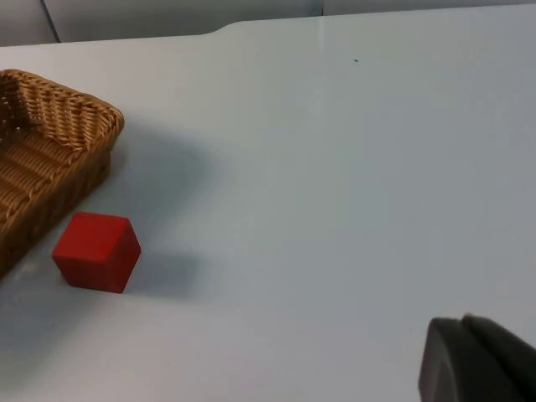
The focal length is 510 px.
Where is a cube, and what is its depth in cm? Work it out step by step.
Location: (97, 250)
Edges: (56, 245), (137, 257)
Size in the image = sqrt((137 - 56)**2 + (257 - 245)**2) = 82 px
Real size ~ 7.0 cm
Depth = focal length * real size / size in the image = 510 * 7.0 / 82 = 43.5 cm
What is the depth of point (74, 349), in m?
0.420
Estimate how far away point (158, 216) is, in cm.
50.8
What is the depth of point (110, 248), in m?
0.422
